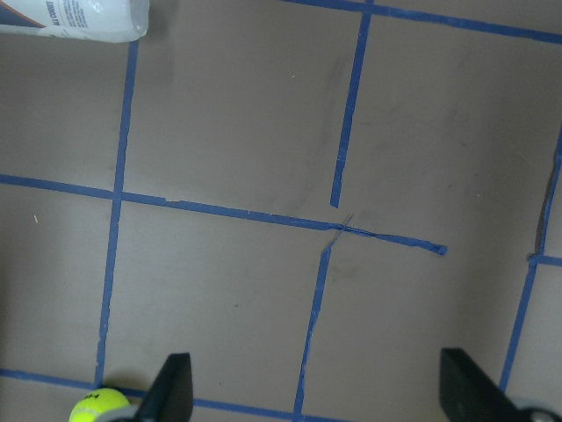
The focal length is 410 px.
Q1. Of pixel x=467, y=363 and pixel x=39, y=242, is the latter farther from the camera?
a) No b) Yes
A1. b)

Q2. Along the viewing direction, how far away is pixel x=283, y=263?
a) 46.6 cm b) 16.8 cm c) 27.9 cm
A2. a)

Q3. Does the camera see pixel x=445, y=355 at a greater distance than pixel x=341, y=388?
a) Yes b) No
A3. b)

Q4. In the actual world, pixel x=341, y=388 is how far from pixel x=61, y=365?
a) 33.3 cm b) 16.1 cm
A4. a)

Q5. How far would I have to move to get from pixel x=39, y=242 to pixel x=445, y=355 in a straight line?
a) 22.6 cm b) 46.7 cm c) 96.8 cm d) 10.9 cm
A5. b)

Q6. So how far away from us is pixel x=61, y=365 in this picture?
a) 48.4 cm b) 98.5 cm c) 200.3 cm d) 407.5 cm
A6. a)

Q7. Range to pixel x=164, y=298?
a) 15.6 cm b) 47.3 cm c) 27.2 cm d) 9.0 cm
A7. b)

Q8. Next, the distance between pixel x=283, y=263 and pixel x=467, y=363.
a) 61.6 cm b) 34.1 cm
A8. b)

